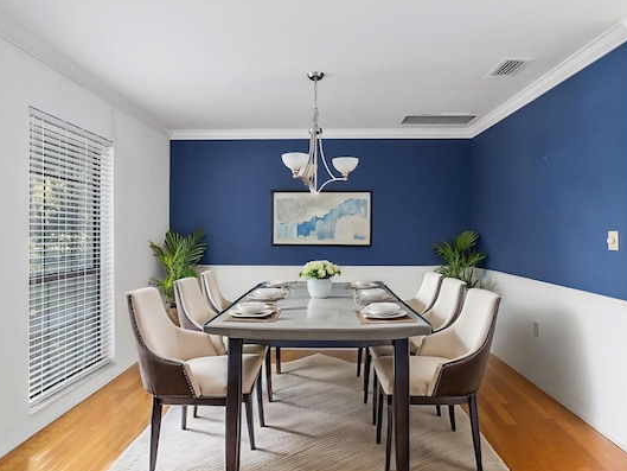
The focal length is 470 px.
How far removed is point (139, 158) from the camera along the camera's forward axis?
495 centimetres

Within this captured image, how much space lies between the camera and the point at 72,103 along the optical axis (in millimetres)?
3610

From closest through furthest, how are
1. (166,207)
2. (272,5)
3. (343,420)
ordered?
(272,5) → (343,420) → (166,207)

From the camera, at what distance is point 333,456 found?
2740 mm

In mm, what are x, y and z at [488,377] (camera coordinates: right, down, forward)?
(1563, 1266, 4215)

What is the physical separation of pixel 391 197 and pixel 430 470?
12.3 ft

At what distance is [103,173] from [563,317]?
400 centimetres

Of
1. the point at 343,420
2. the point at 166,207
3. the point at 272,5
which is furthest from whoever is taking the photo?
the point at 166,207

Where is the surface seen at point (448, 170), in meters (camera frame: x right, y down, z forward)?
(1.67, -0.81, 5.83)

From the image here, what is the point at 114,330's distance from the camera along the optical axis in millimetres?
4322

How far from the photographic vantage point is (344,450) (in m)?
2.81

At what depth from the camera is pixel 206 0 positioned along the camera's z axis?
8.18 ft

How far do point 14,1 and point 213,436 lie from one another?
2750 millimetres

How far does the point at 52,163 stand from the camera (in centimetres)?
345

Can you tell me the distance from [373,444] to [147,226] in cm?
345

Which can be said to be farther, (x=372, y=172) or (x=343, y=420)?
(x=372, y=172)

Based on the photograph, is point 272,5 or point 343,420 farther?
point 343,420

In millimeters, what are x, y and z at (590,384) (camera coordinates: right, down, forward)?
(1874, 1008, 3191)

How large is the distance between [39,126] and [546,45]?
3474 millimetres

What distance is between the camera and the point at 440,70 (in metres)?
3.60

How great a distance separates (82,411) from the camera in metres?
3.46

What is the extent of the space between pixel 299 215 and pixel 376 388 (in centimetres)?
307

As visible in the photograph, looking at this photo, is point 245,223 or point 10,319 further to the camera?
point 245,223
